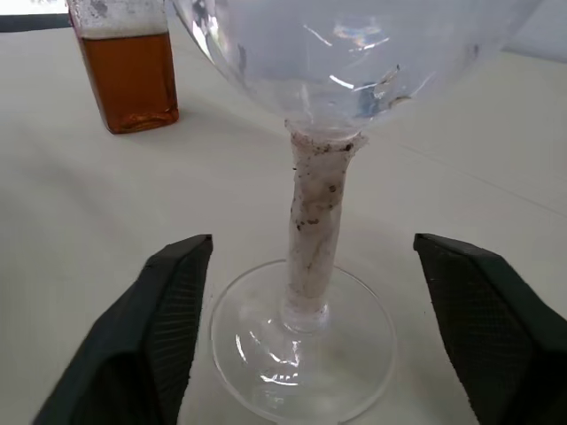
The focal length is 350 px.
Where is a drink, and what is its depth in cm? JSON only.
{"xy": [128, 68], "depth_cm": 23.7}
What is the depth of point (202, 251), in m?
0.091
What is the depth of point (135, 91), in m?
0.247
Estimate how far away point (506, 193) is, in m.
0.215
